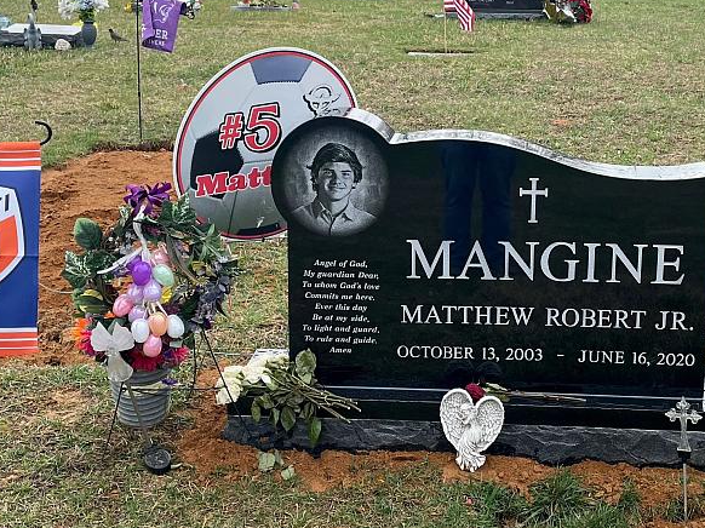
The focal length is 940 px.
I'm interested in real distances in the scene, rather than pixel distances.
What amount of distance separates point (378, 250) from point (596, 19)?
1548cm

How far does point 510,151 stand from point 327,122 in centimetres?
75

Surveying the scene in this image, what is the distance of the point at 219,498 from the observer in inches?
149

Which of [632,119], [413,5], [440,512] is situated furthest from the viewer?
[413,5]

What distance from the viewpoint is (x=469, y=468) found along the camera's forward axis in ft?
12.7

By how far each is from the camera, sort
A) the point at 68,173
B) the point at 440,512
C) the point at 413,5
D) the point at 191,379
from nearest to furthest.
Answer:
the point at 440,512
the point at 191,379
the point at 68,173
the point at 413,5

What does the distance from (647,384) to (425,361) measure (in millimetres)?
946

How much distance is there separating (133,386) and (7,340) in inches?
30.7

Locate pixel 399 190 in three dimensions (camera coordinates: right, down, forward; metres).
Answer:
(0.20, -0.30, 3.85)

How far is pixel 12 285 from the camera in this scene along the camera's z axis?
11.3 feet

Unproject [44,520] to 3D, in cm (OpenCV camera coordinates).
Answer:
(-115, 96, 367)

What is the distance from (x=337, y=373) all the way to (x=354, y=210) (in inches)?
28.5

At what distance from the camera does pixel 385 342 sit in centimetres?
403

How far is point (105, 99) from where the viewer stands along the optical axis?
431 inches

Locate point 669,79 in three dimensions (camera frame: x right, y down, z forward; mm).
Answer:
(4097, -2392, 11751)

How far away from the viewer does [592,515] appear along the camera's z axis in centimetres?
350

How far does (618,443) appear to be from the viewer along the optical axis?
3.88 m

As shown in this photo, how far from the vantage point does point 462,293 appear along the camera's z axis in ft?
12.9

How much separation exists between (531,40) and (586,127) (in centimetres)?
621

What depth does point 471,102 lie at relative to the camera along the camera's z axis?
10660 millimetres

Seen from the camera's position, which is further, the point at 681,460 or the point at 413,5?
the point at 413,5

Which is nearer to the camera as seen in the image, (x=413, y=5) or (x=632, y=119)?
(x=632, y=119)
